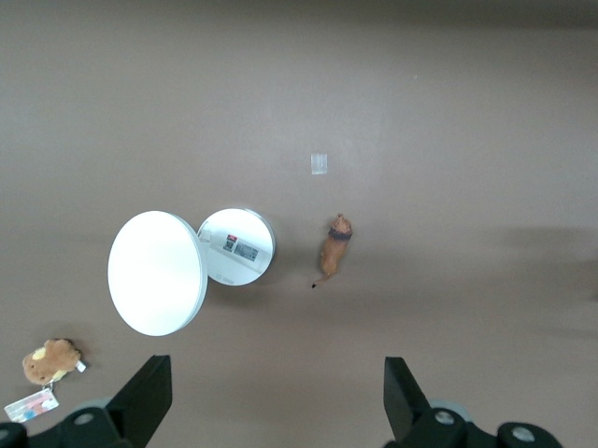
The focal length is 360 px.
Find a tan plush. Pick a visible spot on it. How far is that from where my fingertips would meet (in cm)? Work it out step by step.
Where the fingertips would meet: pixel (279, 364), depth ~ 16.4 cm
Tan plush: pixel (57, 358), depth ~ 57.1 cm
Forward = object depth - fingertip depth = 57.1 - 16.4 = 40.7 cm
Right of the fingertips ~ -37.9 cm
Down from the fingertips ~ 14.6 cm
Total distance = sqrt(forward**2 + right**2 + down**2) = sqrt(40.7**2 + (-37.9)**2 + 14.6**2) = 57.5 cm
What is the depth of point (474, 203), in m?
0.561
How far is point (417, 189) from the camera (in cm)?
56.0
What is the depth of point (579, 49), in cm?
53.2
